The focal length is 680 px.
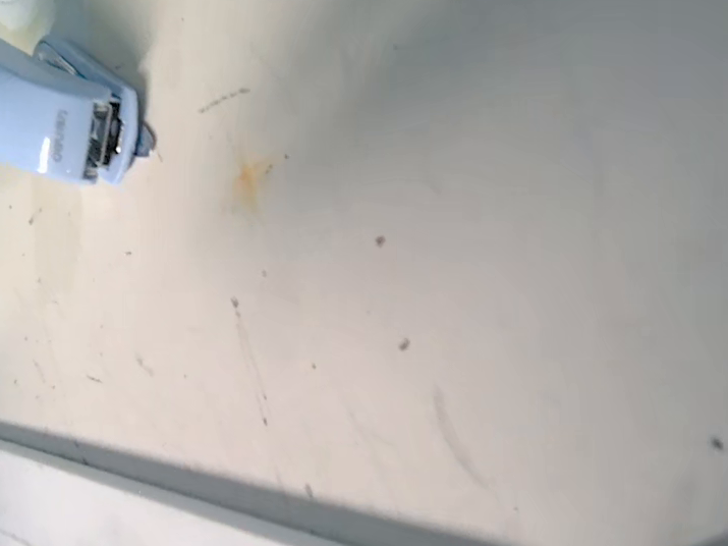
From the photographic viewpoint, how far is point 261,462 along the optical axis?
14.4cm

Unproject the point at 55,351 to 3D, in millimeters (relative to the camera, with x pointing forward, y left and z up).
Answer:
(201, 97, -23)

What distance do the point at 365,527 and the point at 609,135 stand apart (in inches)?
2.93

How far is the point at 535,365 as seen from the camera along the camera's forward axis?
4.24 inches

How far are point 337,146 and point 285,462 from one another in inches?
2.38

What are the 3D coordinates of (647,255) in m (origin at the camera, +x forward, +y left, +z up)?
(0.098, -0.036, 0.002)

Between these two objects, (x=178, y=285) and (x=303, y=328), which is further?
(x=178, y=285)

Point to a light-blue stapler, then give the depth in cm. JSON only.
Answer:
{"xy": [13, 108], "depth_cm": 14.7}

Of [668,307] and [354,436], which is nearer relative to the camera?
[668,307]

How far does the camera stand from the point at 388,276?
0.403ft

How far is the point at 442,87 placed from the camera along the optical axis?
0.380 feet

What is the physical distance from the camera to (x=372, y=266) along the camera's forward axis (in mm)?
125

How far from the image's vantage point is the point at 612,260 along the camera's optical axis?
3.97 inches

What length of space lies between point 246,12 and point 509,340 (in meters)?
0.083

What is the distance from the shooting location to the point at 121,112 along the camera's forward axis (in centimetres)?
16.2

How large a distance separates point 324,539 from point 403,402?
0.110 ft

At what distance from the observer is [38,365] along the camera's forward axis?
20.9cm

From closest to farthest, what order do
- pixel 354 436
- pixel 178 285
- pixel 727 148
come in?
pixel 727 148 < pixel 354 436 < pixel 178 285
